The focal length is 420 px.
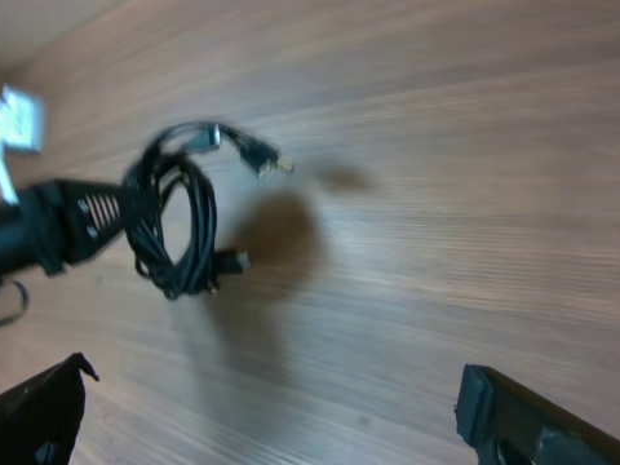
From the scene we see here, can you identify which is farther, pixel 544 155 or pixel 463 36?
pixel 463 36

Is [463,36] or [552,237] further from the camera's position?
[463,36]

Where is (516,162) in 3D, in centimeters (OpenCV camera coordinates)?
(12.7, -4.4, 26.8)

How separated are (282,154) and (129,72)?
313 mm

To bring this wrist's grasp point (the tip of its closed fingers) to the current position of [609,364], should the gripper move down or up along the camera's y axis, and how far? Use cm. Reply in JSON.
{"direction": "down", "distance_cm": 3.4}

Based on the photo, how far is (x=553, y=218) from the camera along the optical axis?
9.93 inches

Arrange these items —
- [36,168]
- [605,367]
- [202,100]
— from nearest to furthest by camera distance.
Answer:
[605,367], [202,100], [36,168]

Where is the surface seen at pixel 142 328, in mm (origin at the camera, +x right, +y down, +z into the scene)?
(-177, 102, 430)

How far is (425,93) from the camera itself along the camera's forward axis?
1.015 feet

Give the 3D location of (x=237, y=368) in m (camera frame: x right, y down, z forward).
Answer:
(-0.063, 0.116, 0.353)

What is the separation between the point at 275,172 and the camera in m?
0.372

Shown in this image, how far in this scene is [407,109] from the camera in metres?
0.314

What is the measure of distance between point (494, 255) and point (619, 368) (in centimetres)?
8.2

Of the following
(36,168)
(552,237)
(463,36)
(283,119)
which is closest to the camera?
(552,237)

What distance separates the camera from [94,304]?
48.7 cm

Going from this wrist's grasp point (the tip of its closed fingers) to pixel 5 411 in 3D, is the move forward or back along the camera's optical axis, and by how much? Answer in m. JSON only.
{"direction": "back", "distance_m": 0.030}

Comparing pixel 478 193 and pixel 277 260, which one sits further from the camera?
pixel 277 260

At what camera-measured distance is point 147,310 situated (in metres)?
0.431

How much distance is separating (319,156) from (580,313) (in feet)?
0.680

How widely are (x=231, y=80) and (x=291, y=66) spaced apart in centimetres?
7.6

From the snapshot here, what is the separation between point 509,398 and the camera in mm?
81

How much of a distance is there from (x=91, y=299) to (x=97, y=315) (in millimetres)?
27

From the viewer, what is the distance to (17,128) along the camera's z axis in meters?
0.277

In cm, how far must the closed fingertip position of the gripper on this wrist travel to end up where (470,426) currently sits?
4.4

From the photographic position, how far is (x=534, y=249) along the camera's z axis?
0.834 feet

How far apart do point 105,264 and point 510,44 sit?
46.3 cm

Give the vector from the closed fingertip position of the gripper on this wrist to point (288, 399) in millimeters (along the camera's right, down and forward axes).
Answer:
(-9, 94, 227)
